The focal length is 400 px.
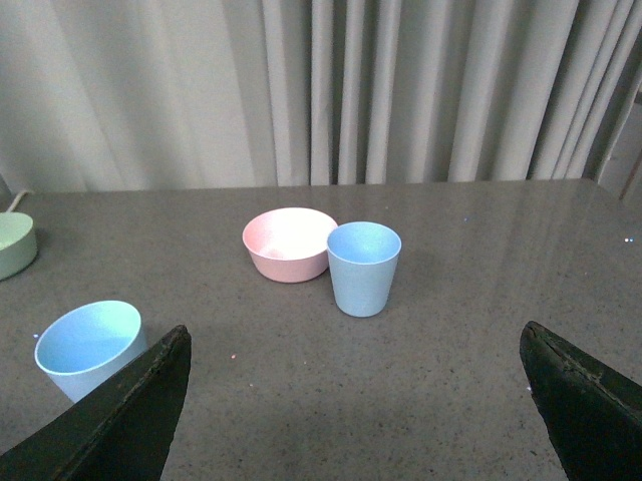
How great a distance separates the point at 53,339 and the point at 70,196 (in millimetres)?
478

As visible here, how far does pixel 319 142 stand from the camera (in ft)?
2.214

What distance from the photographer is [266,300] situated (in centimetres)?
46.6

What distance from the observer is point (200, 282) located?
0.498 metres

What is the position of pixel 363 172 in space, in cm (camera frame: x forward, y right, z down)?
(72.7, 7.7, -13.2)

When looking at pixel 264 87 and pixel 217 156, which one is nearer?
pixel 264 87

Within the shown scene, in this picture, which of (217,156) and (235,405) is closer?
(235,405)

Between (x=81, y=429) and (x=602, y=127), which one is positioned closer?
(x=81, y=429)

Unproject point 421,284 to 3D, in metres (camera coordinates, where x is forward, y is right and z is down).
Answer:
(0.487, 0.122, 0.047)

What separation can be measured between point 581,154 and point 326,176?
17.46 inches

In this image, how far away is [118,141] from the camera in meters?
0.676

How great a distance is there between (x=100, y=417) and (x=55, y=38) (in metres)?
0.701

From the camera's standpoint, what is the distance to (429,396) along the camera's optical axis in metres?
0.354

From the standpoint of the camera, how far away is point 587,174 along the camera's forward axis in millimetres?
724

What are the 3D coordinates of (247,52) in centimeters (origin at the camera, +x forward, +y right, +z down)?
(59.7, -11.1, -29.0)

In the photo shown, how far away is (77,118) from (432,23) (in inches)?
22.75

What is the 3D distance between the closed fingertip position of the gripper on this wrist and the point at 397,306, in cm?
36.5

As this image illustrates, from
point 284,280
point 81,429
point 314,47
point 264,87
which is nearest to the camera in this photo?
point 81,429

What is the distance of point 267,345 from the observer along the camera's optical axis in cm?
40.8

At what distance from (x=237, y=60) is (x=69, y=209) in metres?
0.373

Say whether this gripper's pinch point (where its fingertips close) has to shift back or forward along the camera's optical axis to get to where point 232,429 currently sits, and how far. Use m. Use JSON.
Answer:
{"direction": "forward", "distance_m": 0.230}

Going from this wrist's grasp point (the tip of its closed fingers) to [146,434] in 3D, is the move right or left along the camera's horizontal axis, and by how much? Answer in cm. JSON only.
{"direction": "left", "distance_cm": 4.2}

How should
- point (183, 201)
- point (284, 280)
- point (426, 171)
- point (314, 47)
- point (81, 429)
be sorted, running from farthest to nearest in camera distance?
point (426, 171)
point (183, 201)
point (314, 47)
point (284, 280)
point (81, 429)

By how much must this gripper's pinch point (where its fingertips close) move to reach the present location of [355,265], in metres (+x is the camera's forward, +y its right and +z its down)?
(0.286, 0.025, -0.003)

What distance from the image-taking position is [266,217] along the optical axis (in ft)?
1.792

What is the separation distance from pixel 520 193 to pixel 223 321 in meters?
0.546

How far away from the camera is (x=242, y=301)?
0.465 metres
